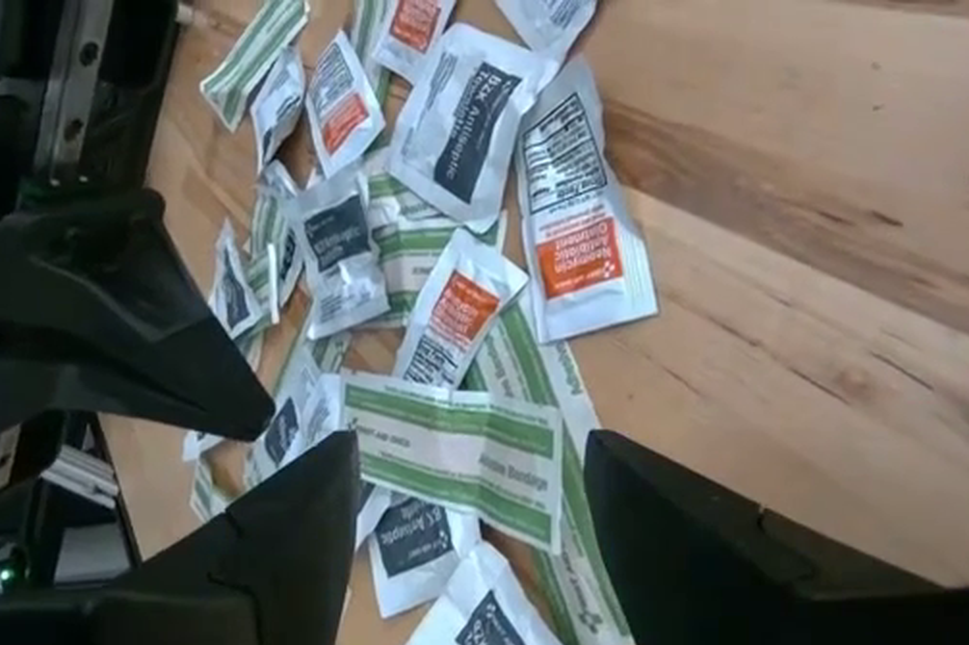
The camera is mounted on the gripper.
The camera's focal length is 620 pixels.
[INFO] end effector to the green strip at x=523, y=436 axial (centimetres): 4.5
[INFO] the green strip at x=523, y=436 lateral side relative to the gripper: right
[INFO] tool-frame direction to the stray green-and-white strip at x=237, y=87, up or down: up
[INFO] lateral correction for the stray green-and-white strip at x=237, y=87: left
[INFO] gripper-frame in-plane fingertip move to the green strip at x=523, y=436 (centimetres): right: 1.6 and down: 2.2
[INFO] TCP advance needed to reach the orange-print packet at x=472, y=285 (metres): 0.075
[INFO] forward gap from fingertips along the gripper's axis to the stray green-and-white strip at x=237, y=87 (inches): 9.3
